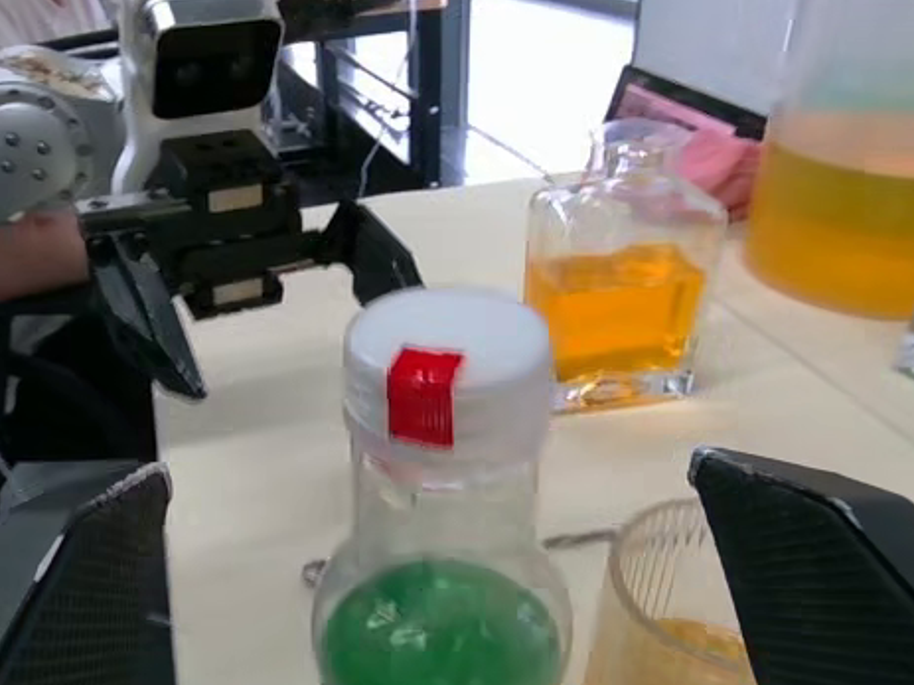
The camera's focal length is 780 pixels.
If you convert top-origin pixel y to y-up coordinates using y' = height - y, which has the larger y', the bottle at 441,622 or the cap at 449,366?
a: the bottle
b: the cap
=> b
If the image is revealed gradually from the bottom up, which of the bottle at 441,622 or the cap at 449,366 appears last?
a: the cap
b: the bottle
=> a
